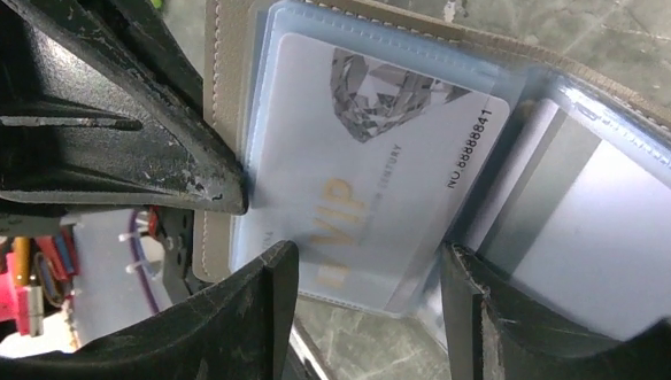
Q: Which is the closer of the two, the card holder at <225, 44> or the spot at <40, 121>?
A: Looks like the card holder at <225, 44>.
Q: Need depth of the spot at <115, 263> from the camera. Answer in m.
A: It's roughly 0.567 metres from the lens.
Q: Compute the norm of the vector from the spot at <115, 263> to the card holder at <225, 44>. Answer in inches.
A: I get 19.9 inches.
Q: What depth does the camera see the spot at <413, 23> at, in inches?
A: The depth is 4.4 inches.
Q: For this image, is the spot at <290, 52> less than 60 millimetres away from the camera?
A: no
